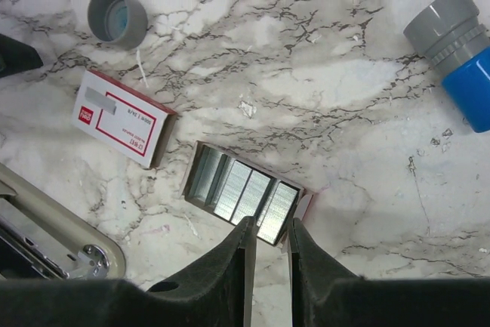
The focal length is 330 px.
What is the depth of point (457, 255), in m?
0.176
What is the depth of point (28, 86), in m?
0.243
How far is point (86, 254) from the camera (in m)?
0.237
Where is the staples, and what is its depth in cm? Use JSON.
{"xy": [245, 193], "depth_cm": 20.3}
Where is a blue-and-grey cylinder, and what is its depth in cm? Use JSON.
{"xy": [469, 61], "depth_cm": 13.9}
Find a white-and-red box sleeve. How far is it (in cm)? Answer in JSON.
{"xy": [124, 116], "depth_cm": 21.0}
